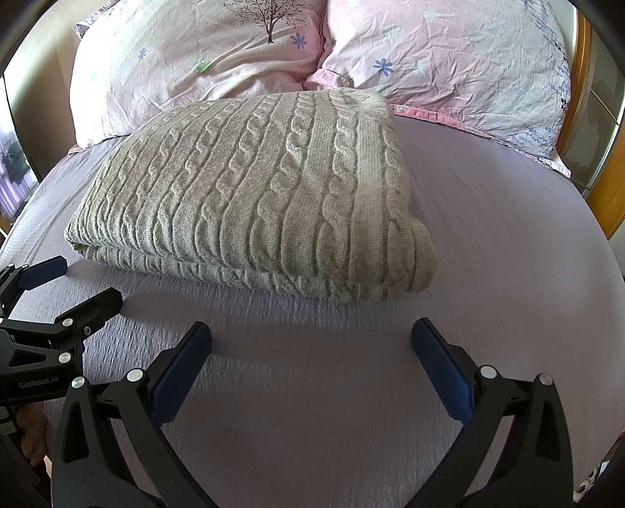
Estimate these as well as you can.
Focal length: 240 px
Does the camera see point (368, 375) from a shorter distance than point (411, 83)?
Yep
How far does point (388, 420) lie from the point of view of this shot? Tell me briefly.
Roughly 11.3 cm.
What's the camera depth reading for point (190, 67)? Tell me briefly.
Somewhere near 21.4 cm.
